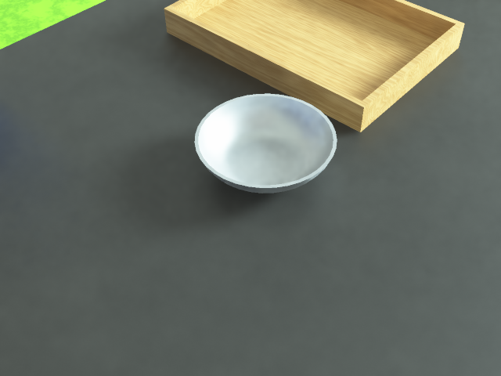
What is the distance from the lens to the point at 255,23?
0.709 metres

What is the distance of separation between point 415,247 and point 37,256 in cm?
28.7

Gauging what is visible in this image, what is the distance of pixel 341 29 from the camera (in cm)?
69.8

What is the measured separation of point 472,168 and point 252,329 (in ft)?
0.804

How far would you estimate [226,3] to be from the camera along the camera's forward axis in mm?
739

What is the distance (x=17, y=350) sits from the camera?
1.415ft

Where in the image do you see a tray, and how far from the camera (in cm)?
(323,48), 67.3 cm

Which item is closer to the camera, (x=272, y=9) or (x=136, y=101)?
(x=136, y=101)

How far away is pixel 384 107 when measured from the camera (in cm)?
59.9

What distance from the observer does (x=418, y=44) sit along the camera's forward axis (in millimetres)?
676

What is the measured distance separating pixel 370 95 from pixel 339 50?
0.115 m

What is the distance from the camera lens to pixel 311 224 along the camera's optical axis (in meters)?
0.506

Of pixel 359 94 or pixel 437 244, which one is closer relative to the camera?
pixel 437 244

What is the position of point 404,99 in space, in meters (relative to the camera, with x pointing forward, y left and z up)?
(0.615, -0.148, 0.085)

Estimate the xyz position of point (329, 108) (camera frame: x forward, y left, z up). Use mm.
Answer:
(593, -73, 74)

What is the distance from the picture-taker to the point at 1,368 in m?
0.422

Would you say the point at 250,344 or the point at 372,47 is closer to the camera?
the point at 250,344

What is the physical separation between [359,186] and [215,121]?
0.137 m
